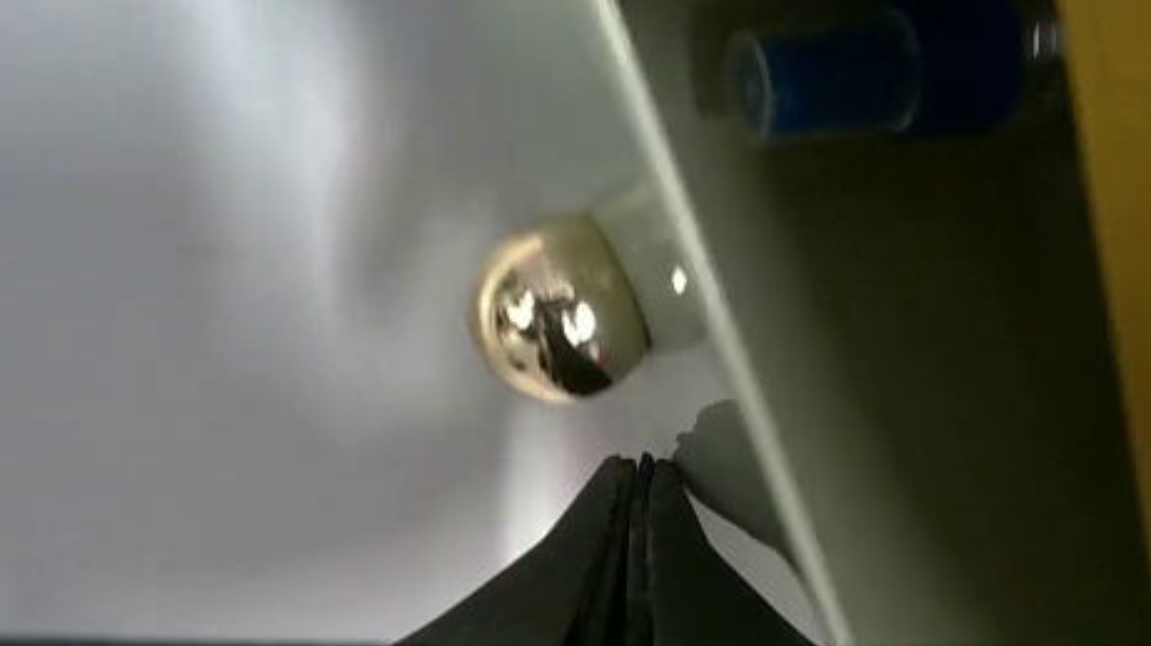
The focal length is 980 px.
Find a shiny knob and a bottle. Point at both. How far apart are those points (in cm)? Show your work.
Shiny knob: at (558, 323), depth ≈ 15.8 cm
Bottle: at (940, 61), depth ≈ 14.2 cm
Offset across the image ≈ 6.9 cm
Depth offset = 15.8 - 14.2 = 1.6 cm
Distance = √(offset across the image² + depth offset²) = √(6.9² + 1.6²) = 7.1 cm
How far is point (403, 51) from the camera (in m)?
0.159
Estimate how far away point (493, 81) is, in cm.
16.5
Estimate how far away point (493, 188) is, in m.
0.170
